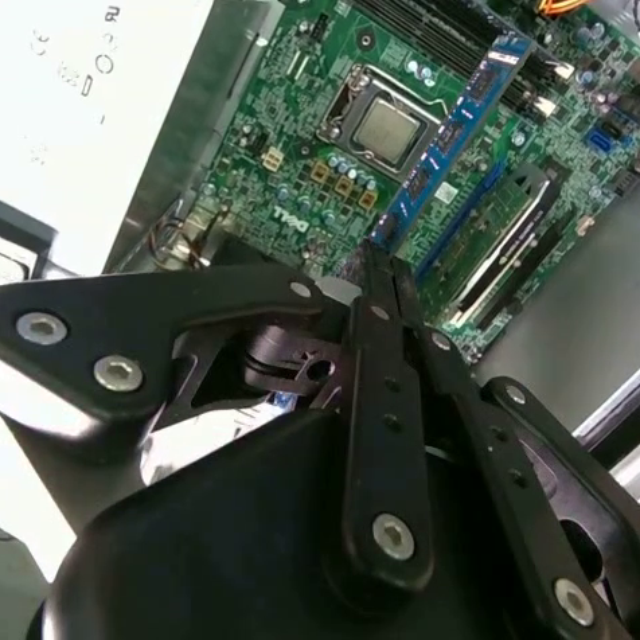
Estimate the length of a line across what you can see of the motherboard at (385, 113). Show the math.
Actual span ≈ 24.3 cm
Opposite edges: (264, 53), (595, 218)
Span in pixels = √((595 − 264)² + (218 − 53)²) = 370 px
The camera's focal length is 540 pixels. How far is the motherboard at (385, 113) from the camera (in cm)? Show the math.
Distance = focal length × actual span / span in pixels = 540 × 24.3 / 370 = 35.5 cm
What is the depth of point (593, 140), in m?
0.333
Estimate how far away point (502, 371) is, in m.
0.390
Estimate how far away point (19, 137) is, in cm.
20.6
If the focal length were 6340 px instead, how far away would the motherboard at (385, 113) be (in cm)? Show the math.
Distance = focal length × actual span / span in pixels = 6340 × 24.3 / 370 = 416.4 cm
